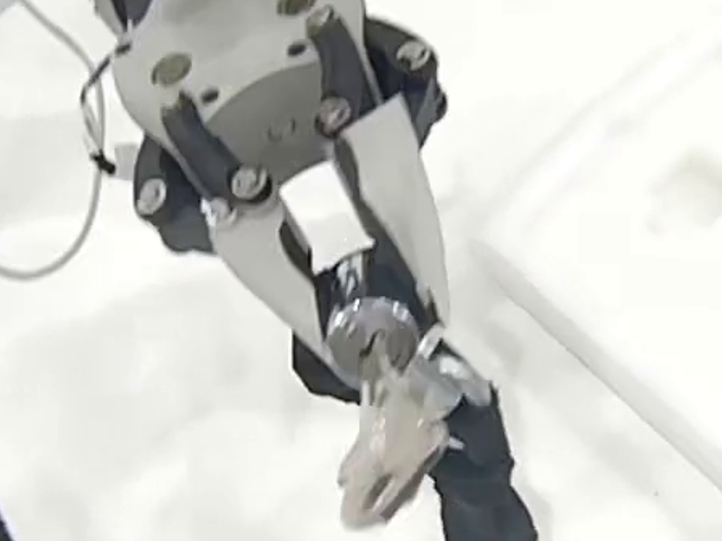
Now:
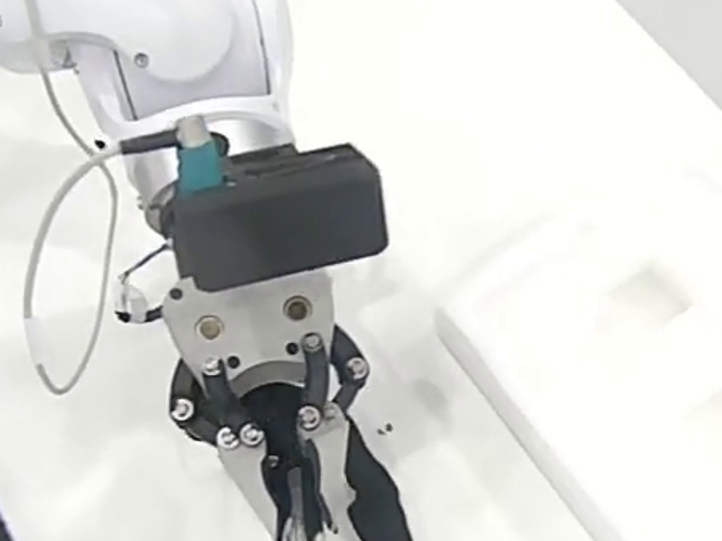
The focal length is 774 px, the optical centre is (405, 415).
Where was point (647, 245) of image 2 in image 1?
[684, 134]
